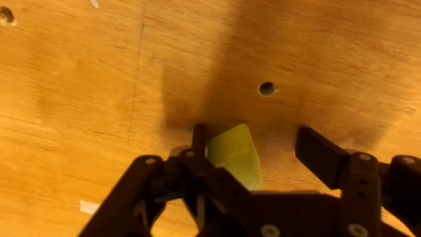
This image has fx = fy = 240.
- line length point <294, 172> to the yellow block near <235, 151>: 2.2 inches
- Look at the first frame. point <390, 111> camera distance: 5.6 inches
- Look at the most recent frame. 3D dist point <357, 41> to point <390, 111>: 1.9 inches
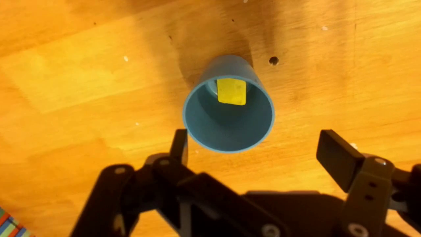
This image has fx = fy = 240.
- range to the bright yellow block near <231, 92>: 9.4 inches
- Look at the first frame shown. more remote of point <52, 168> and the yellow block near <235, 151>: point <52, 168>
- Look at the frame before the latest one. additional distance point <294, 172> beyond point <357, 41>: 1.5 inches
